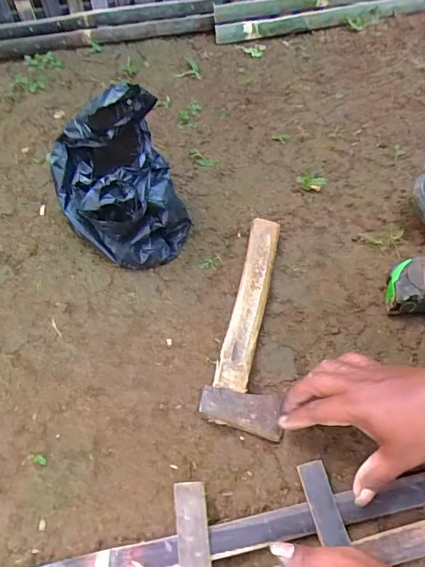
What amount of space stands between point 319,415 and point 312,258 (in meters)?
0.23

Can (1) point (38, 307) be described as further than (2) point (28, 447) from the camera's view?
Yes

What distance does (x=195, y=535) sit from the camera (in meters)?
0.38

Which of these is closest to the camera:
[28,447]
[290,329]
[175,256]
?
[28,447]

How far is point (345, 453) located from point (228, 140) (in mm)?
502

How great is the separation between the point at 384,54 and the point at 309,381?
708 millimetres

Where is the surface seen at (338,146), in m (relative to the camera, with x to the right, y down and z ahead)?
(0.201, -0.219, 0.688)

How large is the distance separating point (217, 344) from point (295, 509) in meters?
0.19

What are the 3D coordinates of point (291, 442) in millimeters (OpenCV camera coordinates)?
(81, 164, 445)

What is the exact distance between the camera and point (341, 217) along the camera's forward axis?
0.61 meters

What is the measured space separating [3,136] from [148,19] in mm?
385

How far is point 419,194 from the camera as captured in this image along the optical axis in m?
0.55

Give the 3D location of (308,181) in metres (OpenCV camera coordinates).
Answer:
(0.140, -0.149, 0.631)

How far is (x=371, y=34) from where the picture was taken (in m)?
0.86

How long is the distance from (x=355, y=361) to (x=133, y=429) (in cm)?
24.1

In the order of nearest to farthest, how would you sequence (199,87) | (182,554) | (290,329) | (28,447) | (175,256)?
(182,554)
(28,447)
(290,329)
(175,256)
(199,87)

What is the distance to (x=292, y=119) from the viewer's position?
73.2 cm

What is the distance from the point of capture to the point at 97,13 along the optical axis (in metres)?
0.85

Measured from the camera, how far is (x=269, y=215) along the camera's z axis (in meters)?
0.61

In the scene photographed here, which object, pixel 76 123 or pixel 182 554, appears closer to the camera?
pixel 182 554

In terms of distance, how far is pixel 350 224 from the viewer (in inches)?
23.60

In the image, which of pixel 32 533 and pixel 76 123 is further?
pixel 76 123

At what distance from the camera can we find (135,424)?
1.500ft
